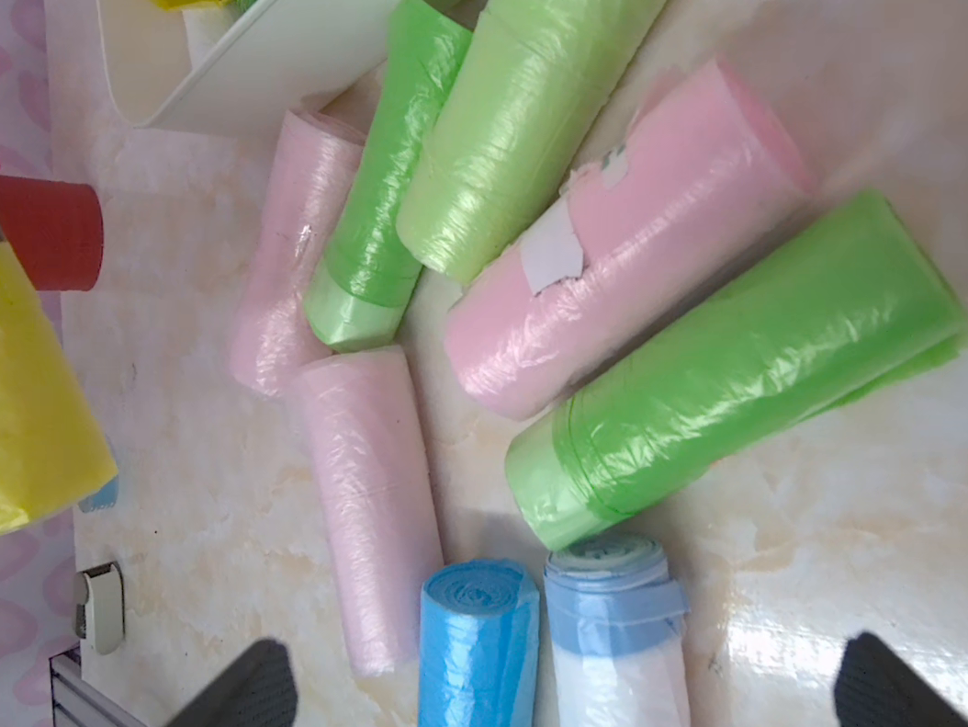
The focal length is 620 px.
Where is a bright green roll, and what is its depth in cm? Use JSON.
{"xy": [839, 317], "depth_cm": 15.9}
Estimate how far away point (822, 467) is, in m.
0.200
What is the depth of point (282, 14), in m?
0.250
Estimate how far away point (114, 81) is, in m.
0.327
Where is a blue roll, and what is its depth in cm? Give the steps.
Pixel: (478, 597)
Edge pixels: (418, 714), (530, 717)
Size in pixels = √((530 - 418)² + (717 - 714)²) = 112 px
True size ≈ 4.6 cm
Distance = focal length × true size / size in pixels = 620 × 4.6 / 112 = 25.5 cm
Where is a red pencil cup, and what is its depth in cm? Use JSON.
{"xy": [50, 214], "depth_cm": 51.8}
